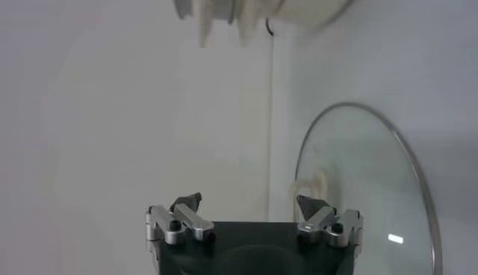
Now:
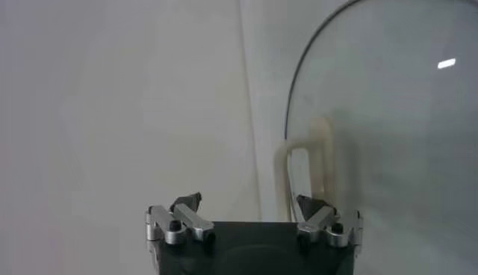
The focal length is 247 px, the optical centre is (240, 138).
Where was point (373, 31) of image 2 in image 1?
[361, 119]
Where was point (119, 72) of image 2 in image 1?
[170, 95]
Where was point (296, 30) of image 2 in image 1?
[314, 95]
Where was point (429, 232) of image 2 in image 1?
[379, 248]
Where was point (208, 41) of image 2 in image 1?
[242, 78]
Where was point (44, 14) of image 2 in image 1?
[120, 46]
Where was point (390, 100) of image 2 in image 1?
[366, 164]
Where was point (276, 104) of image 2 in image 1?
[293, 142]
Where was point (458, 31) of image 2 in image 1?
[399, 139]
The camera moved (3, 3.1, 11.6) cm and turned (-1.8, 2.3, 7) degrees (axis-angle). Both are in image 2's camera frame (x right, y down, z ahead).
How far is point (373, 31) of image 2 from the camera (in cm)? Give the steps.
Match in image 1: (361, 119)
Lens distortion: small
Without the rotation = (361, 119) rotated by (1.8, -2.3, -7) degrees = (346, 98)
Parallax in y = 98 - 31 = 67 px
Pixels from centre = 98 - 138 = -40 px
Depth = (focal length × move down - pixels from centre × move ahead) / parallax = (247 × 3.1 - (-40) × 11.6) / 67 = (765.7 - (-464)) / 67 = 1229.7 / 67 = 18.4 cm
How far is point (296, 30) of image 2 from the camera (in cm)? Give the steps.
Match in image 1: (314, 95)
Lens distortion: small
Without the rotation = (314, 95) rotated by (1.8, -2.3, -7) degrees = (298, 79)
Parallax in y = 79 - 30 = 49 px
Pixels from centre = 79 - 138 = -59 px
Depth = (focal length × move down - pixels from centre × move ahead) / parallax = (247 × 3.1 - (-59) × 11.6) / 49 = (765.7 - (-684.4)) / 49 = 1450.1 / 49 = 29.6 cm
